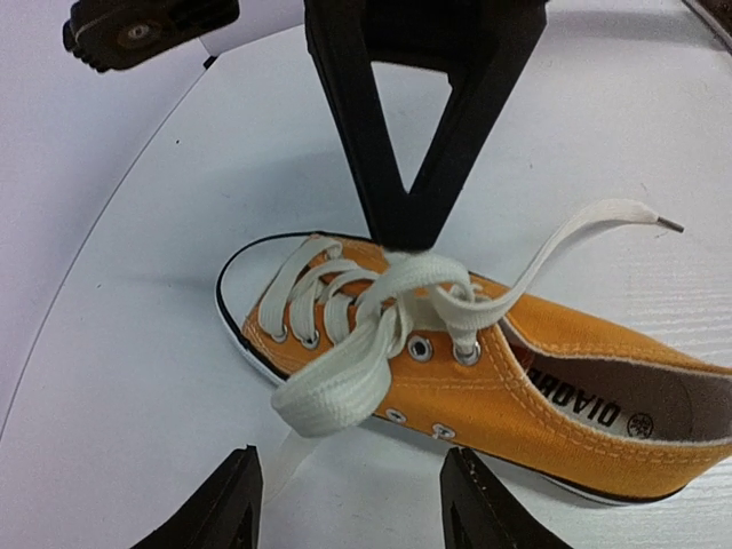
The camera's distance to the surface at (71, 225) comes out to 42.3 centimeters.
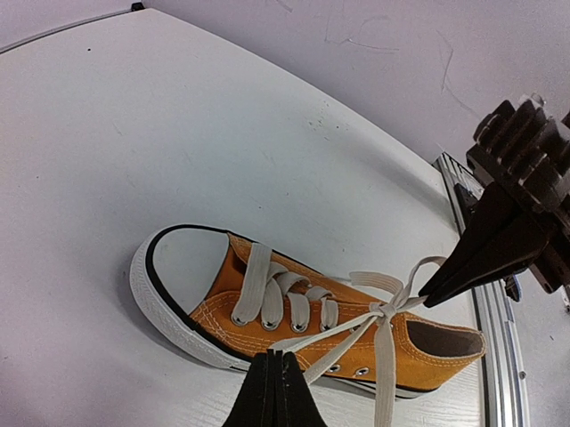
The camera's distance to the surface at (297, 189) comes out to 31.7 centimeters.
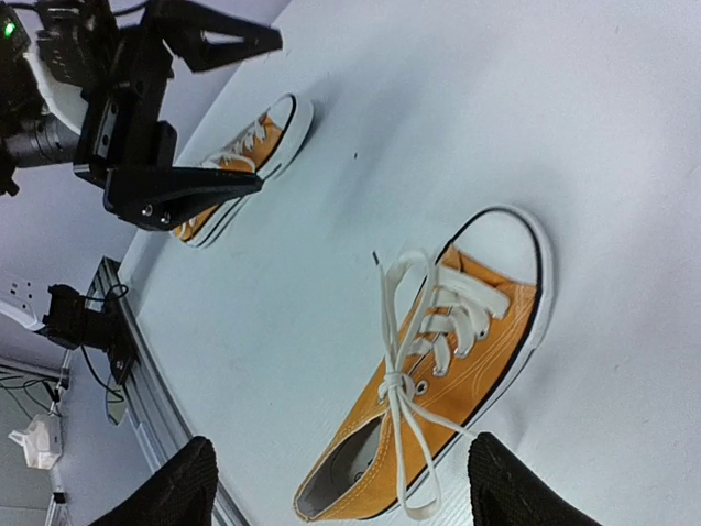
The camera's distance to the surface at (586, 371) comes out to 20.7 centimeters.
